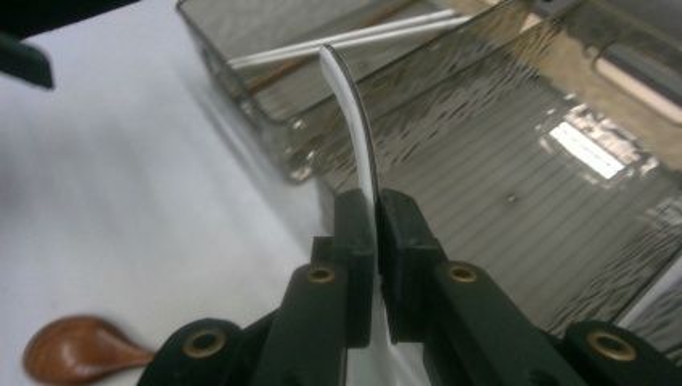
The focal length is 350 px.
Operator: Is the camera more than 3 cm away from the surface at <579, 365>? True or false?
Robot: True
